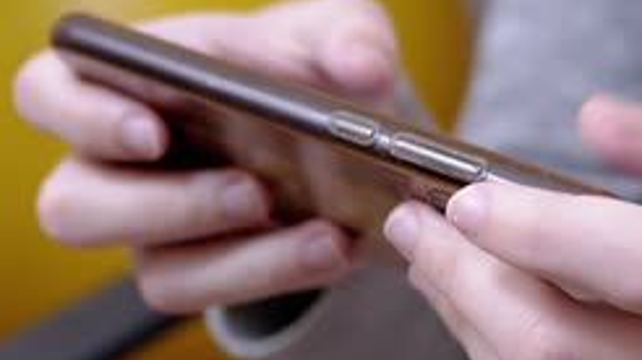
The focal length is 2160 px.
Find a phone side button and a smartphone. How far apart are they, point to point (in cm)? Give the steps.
Phone side button: at (437, 157), depth ≈ 41.6 cm
Smartphone: at (288, 129), depth ≈ 44.9 cm
Gap across the image ≈ 3.3 cm
Depth gap = 44.9 − 41.6 = 3.3 cm
Straight-line distance = √(gap across the image² + depth gap²) = √(3.3² + 3.3²) = 4.7 cm
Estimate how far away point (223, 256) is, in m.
0.527
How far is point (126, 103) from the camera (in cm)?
52.5
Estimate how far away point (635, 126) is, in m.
0.459
